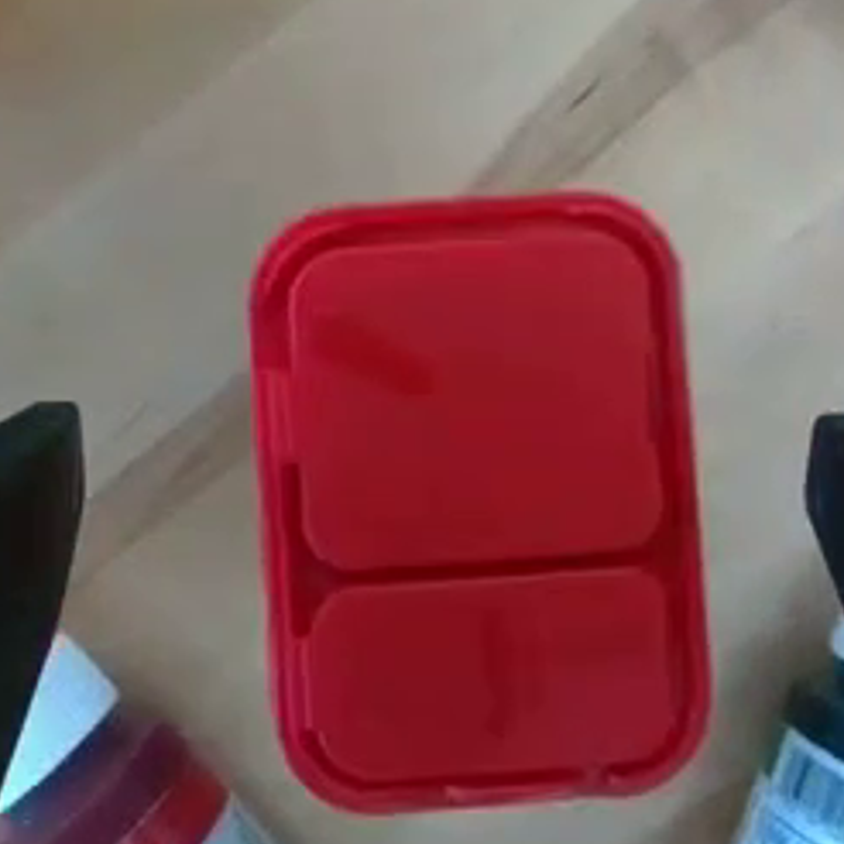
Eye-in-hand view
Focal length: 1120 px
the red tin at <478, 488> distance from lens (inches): 5
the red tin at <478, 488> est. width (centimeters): 5
